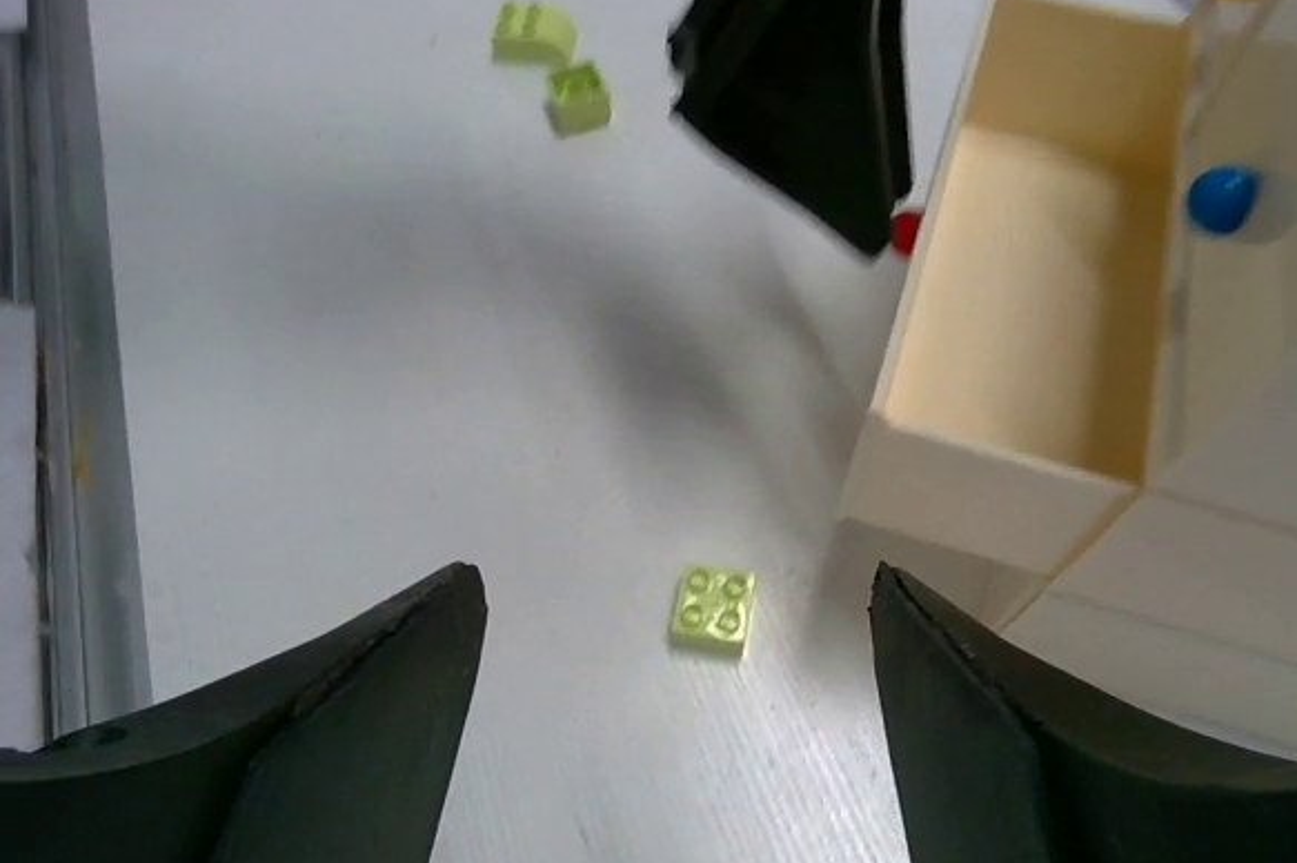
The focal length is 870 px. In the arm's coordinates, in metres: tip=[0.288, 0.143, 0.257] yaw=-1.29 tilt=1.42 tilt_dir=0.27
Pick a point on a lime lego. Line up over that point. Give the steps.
Lime lego: at (713, 608)
Where the gripper would land: (674, 825)
Offset right in the image ≈ 0.015 m
Offset up in the image ≈ 0.085 m
Image right, in the arm's axes = (cos(yaw), sin(yaw)) = (cos(-1.29), sin(-1.29)) = (0.277, -0.961)
Image up, in the arm's axes = (-sin(yaw), cos(yaw)) = (0.961, 0.277)
Move = offset right × image right + offset up × image up = 0.015 × (0.277, -0.961) + 0.085 × (0.961, 0.277) = (0.086, 0.009) m
Target = tip + move = (0.288, 0.143) + (0.086, 0.009) = (0.374, 0.152) m
Length of the move = √(0.086² + 0.009²) = 0.086 m
Lined up already (within 0.02 m)? 0.086 ≥ 0.02, so no
